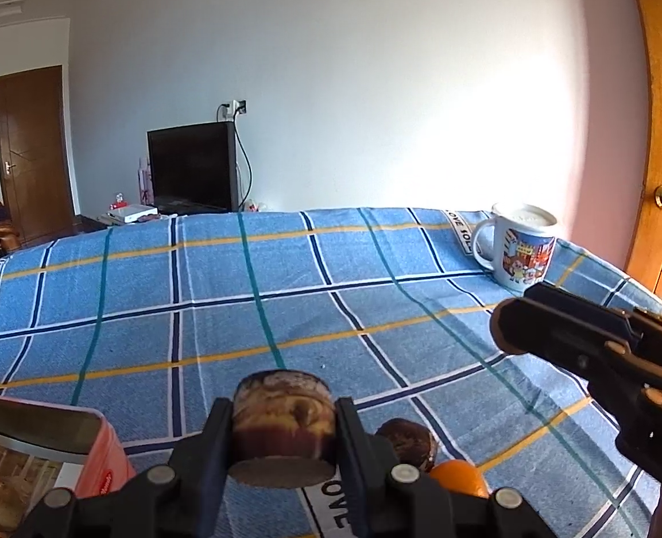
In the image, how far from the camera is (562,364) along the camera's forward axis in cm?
9.7

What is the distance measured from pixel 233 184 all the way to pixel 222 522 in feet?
5.08

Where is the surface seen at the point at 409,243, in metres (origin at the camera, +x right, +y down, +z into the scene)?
(0.098, -0.033, 0.436)

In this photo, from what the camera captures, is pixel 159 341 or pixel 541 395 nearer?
pixel 541 395

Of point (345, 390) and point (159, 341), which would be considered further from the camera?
point (159, 341)

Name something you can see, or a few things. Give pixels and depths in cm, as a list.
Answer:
- cloth (293,283): 35.7 cm
- dark muffin (408,442): 16.0 cm
- open pink tin (75,426): 13.2 cm
- brown marbled muffin (282,428): 8.8 cm

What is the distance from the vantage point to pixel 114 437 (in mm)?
128

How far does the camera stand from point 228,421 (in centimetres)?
9.3

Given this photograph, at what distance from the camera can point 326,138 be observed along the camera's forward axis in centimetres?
138.6

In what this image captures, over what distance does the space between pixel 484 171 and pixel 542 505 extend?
3.698 feet

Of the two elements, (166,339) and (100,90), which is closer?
(166,339)

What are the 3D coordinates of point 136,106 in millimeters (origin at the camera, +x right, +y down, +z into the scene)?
(-1360, -1264, 2111)

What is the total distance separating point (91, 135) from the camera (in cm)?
274.4

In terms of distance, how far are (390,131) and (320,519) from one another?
128.2 centimetres

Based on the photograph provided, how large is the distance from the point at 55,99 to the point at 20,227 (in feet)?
5.18

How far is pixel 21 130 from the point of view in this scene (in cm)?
255.6

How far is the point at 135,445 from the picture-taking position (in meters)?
0.16

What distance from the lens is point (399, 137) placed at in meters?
1.22
